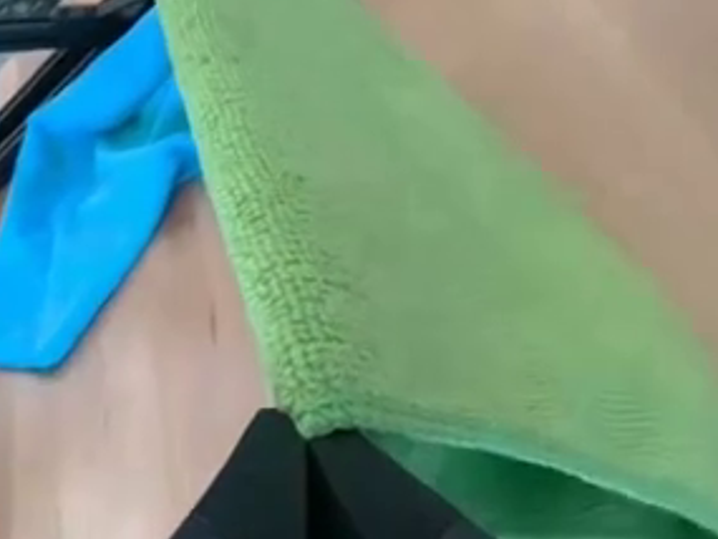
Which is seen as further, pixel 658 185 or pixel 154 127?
pixel 154 127

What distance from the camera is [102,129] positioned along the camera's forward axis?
56.8 cm

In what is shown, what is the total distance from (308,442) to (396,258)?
53 mm

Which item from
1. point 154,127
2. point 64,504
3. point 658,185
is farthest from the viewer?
point 154,127

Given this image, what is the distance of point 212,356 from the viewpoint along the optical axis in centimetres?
43.3

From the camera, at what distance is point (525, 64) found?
0.390 metres

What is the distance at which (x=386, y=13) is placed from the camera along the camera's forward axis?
0.465 m

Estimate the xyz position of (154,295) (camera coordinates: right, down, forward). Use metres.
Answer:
(-0.125, 0.016, 0.488)

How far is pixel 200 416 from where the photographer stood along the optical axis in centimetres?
41.8

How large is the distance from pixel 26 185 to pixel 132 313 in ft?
0.512

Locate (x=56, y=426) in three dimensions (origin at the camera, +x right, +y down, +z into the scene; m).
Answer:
(-0.192, 0.100, 0.495)

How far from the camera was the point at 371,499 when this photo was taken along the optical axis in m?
0.079

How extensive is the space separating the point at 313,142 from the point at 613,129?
0.220m

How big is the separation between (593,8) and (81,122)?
1.153 ft

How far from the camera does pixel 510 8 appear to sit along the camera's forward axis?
41.1 cm

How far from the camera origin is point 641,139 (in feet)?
1.104

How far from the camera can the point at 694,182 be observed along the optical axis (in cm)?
31.6

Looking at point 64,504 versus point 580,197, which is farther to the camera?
point 64,504

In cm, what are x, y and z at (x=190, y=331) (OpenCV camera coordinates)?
(-9.6, 3.5, 45.4)

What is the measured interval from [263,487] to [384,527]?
1.3 cm

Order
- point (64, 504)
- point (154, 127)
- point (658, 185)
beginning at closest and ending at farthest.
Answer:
point (658, 185) < point (64, 504) < point (154, 127)

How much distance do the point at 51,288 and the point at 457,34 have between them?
0.316 meters
